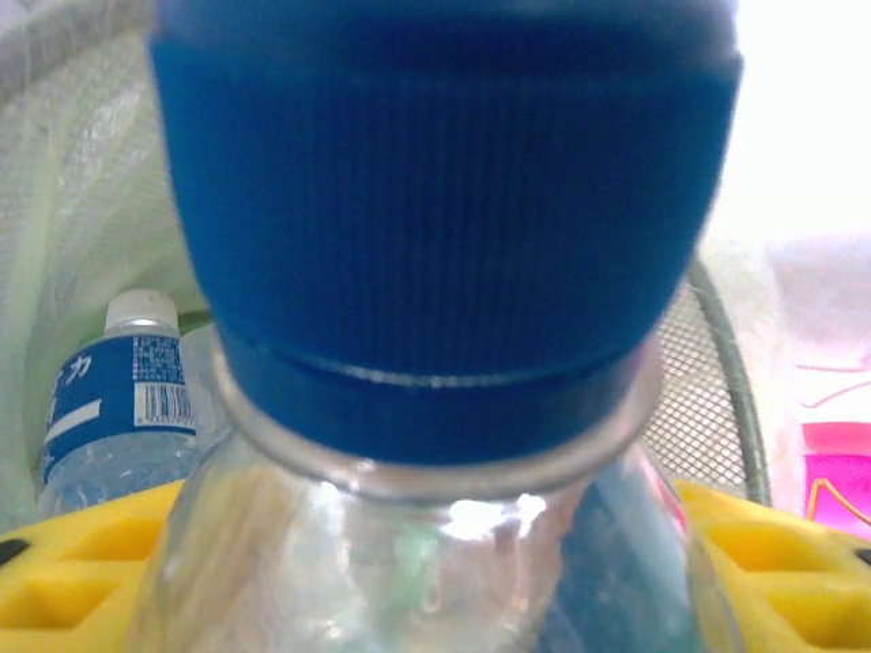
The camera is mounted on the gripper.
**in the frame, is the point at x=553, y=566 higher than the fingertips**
No.

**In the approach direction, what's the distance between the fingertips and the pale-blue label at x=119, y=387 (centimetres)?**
8.5 cm along the approach axis.

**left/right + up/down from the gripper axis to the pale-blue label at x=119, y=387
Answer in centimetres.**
You'd move 11.7 cm to the left and 4.2 cm down.

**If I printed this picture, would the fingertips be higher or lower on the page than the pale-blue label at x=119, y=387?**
The fingertips are lower in the picture.

